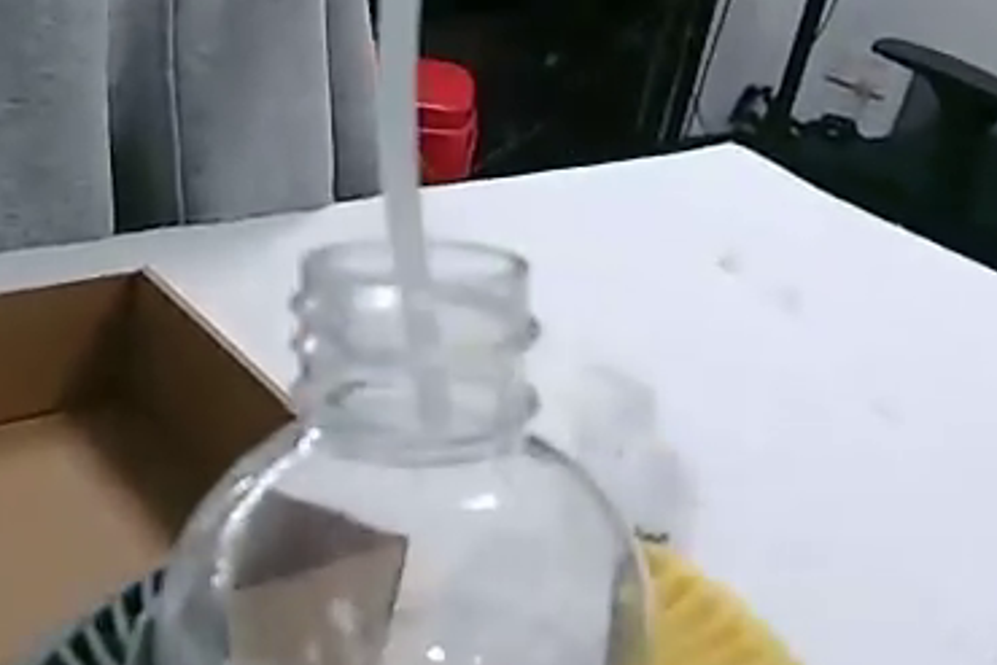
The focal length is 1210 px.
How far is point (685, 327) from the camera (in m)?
0.548
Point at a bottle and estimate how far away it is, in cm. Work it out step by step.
Position in the image: (402, 601)
Edges: (157, 603), (642, 603)
Size in pixels = 642 - 157 = 485 px
Physical size ≈ 4.3 cm
Depth = focal length × physical size / size in pixels = 1210 × 4.3 / 485 = 10.7 cm
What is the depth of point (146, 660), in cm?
10.2
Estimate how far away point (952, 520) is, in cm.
43.2
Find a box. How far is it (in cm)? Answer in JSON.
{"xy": [63, 418], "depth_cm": 42.1}
